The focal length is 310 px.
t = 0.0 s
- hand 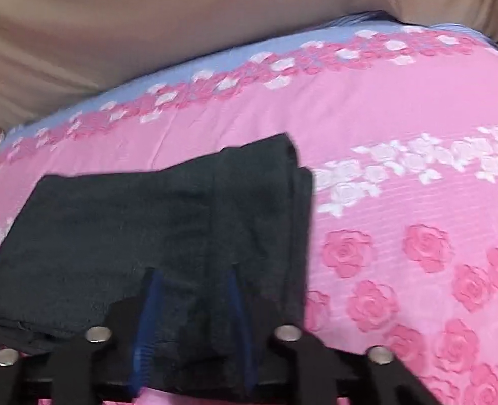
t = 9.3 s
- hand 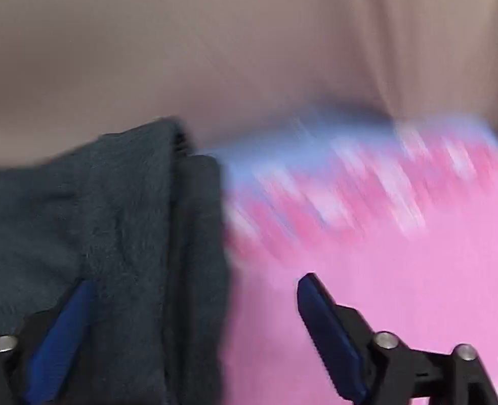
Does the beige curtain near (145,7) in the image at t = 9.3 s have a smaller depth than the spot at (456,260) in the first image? Nope.
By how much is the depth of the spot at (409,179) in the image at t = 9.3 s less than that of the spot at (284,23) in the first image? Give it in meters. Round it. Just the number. 0.14
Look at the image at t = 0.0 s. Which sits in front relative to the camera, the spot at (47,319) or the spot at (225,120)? spot at (47,319)
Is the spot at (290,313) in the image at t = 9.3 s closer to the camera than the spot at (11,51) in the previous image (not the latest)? Yep.
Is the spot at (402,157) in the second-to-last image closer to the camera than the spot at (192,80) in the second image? Yep.
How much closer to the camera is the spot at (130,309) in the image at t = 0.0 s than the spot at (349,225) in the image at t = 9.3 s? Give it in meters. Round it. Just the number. 0.25
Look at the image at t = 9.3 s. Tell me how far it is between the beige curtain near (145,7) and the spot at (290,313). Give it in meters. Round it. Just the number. 0.32
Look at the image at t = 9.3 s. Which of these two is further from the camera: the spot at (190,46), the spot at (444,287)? spot at (190,46)
